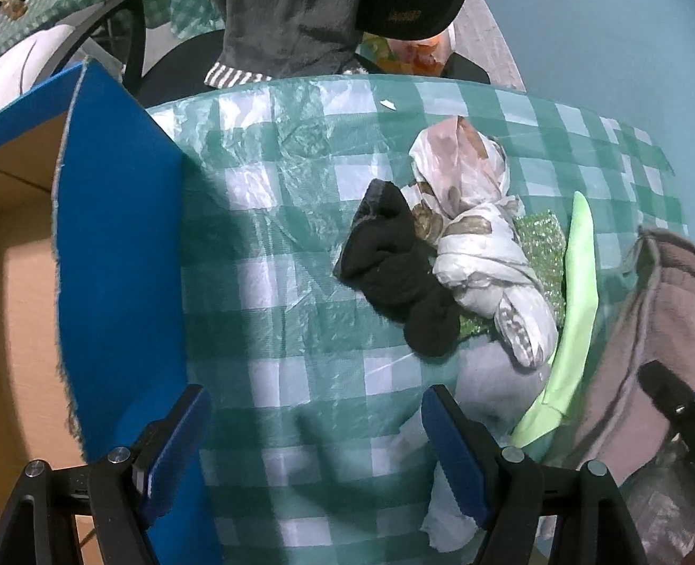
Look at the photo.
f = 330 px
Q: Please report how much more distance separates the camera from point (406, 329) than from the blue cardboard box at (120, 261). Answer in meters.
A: 0.058 m, approximately.
